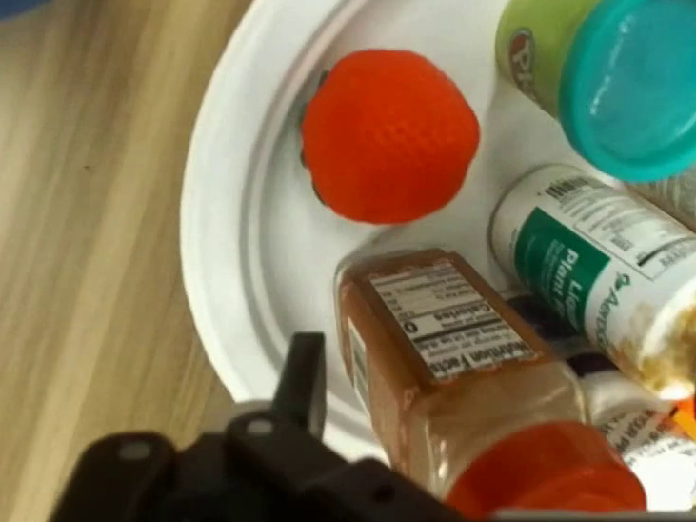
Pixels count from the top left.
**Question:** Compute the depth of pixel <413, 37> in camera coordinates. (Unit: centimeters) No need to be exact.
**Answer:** Looks like 20 cm.

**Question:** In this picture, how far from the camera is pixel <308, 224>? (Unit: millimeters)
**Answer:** That's 215 mm.

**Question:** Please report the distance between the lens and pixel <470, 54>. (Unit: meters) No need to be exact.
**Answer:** The camera is 0.20 m from pixel <470, 54>.

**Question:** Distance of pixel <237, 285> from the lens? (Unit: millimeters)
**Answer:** The depth is 198 mm.

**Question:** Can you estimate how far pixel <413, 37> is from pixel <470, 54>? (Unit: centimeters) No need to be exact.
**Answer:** I'd say 2 cm.

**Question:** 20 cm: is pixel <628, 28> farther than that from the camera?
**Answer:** Nope.

